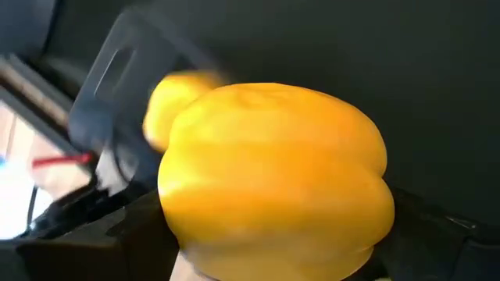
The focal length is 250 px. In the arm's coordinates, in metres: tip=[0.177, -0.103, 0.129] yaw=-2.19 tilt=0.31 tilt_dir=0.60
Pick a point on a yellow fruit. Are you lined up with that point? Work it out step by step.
Yellow fruit: pixel (276, 197)
Going straight down, the gripper lands at: (275, 187)
Gap right in the picture ≈ 0.009 m
Gap up in the picture ≈ 0.015 m, after correcting for the viewing angle (in raw pixels, the point is below the landing spot)
Picture right, in the arm's axes = (cos(yaw), sin(yaw)) = (cos(-2.19), sin(-2.19)) = (-0.580, -0.814)
Picture up, in the arm's axes = (-sin(yaw), cos(yaw)) = (0.814, -0.580)
Move = gap right * picture right + gap up * picture up = 0.009 * (-0.580, -0.814) + 0.015 * (0.814, -0.580) = (0.007, -0.016) m
Goal = tip + move = (0.177, -0.103) + (0.007, -0.016) = (0.184, -0.119) m
Length of the move = sqrt(0.007^2 + (-0.016)^2) = 0.017 m
Lined up (within 0.02 m)? 0.017 < 0.02, so yes
